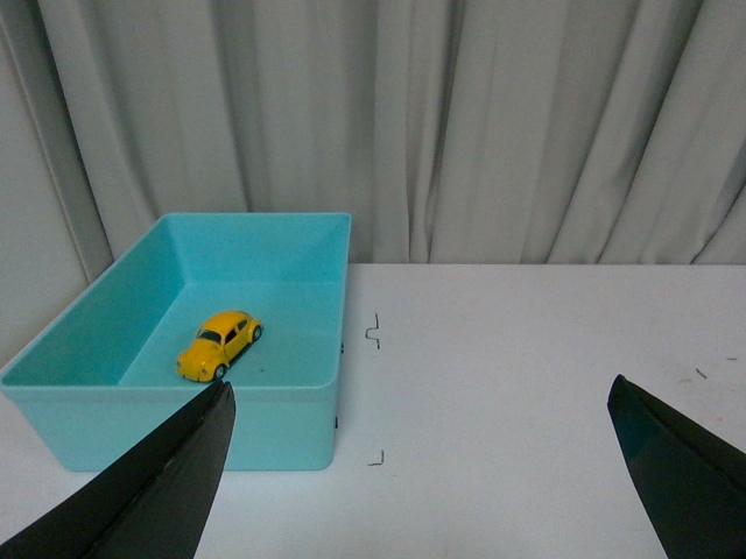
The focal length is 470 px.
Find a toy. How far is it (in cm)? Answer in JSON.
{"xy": [229, 332], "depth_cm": 46.5}
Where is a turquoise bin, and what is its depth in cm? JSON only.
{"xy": [159, 290], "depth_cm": 56.1}
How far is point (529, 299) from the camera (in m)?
0.612
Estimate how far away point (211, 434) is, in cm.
8.8
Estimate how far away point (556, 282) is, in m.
0.650
